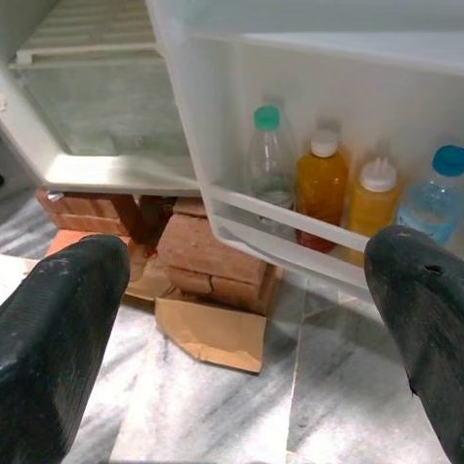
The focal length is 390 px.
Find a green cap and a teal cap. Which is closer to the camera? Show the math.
Green cap: at (266, 118), depth ≈ 45.3 cm
Teal cap: at (450, 159), depth ≈ 35.7 cm
Compare the depths: 35.7 < 45.3
Answer: teal cap
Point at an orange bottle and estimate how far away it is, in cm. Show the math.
Position in the image: (376, 192)
Endpoints: (353, 192), (396, 201)
Span in the image = √((396 − 353)² + (201 − 192)²) = 44 px
Real span ≈ 4.8 cm
Distance = focal length × real span / span in the image = 390 × 4.8 / 44 = 42.5 cm
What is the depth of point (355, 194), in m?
0.46
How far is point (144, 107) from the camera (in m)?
0.74
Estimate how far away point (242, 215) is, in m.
0.56
